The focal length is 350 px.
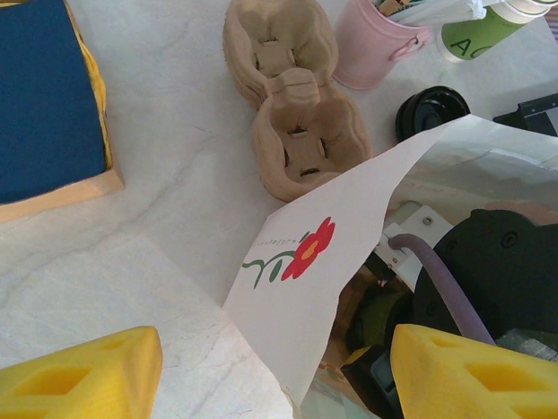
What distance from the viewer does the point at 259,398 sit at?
1.125 feet

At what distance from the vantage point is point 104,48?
38.7 centimetres

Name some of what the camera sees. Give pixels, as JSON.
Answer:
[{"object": "paper bag", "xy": [350, 210]}]

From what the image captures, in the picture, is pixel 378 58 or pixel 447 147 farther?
pixel 378 58

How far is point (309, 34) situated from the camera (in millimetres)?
366

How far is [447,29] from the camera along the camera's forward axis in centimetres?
48.2

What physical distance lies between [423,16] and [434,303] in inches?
11.99

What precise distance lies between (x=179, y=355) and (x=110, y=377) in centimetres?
29.7

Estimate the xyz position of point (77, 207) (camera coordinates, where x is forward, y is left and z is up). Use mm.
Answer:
(343, 199, 2)

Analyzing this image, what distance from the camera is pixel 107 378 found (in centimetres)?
6.5

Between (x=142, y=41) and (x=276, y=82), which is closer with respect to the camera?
(x=276, y=82)

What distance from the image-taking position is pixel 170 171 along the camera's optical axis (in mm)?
373

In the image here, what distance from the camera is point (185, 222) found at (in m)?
0.36

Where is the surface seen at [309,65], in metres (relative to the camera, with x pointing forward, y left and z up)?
(0.373, -0.033, 0.153)

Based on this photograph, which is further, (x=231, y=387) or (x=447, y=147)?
(x=231, y=387)

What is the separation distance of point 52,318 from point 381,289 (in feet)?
1.02

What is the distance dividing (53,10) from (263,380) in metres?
0.41

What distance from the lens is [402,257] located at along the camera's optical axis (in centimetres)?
21.4
